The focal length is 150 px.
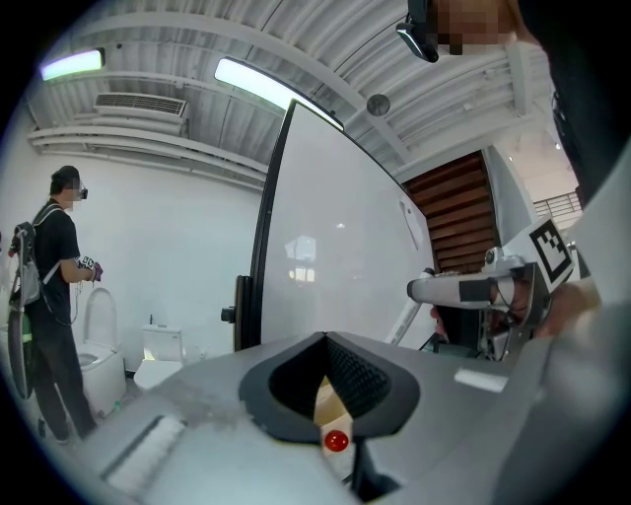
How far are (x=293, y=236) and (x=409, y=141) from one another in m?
2.20

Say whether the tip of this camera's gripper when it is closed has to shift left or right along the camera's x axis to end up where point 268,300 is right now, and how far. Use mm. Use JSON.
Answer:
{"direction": "left", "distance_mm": 91}

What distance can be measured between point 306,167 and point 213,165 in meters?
1.95

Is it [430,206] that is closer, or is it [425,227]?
[425,227]

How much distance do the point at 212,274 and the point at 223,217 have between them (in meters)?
0.78

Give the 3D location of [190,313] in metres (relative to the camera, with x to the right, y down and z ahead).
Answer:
(-1.535, 0.706, 1.384)

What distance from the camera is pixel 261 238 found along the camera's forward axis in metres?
0.24

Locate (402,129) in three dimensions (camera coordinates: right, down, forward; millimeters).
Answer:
(1000, -1491, 1318)

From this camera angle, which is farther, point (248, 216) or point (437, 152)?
point (248, 216)

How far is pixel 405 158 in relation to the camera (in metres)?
1.55

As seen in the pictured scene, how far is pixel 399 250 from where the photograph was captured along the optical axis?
594 mm

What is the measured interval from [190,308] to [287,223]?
77.91 inches

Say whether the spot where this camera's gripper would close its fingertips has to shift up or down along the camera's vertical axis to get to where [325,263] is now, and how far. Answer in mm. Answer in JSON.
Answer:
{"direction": "up", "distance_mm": 32}

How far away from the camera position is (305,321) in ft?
0.89

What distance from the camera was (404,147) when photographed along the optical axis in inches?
58.65

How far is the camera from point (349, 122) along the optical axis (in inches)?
43.36

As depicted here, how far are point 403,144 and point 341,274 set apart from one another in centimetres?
209.7

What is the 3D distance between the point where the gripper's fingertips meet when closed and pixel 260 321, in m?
0.15

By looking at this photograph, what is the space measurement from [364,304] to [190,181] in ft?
8.15

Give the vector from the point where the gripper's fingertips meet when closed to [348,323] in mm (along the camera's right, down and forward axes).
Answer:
(65, 116, 232)

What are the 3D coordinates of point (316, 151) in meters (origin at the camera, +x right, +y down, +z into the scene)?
(-0.005, -0.296, 0.375)

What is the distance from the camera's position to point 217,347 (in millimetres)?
1476

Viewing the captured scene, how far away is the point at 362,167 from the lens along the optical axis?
20.62 inches

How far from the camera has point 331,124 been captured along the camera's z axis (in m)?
0.46

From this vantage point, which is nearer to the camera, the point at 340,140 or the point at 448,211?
the point at 340,140

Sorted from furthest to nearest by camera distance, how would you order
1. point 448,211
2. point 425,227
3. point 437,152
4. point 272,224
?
1. point 448,211
2. point 437,152
3. point 425,227
4. point 272,224

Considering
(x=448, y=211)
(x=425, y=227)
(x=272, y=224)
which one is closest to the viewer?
(x=272, y=224)
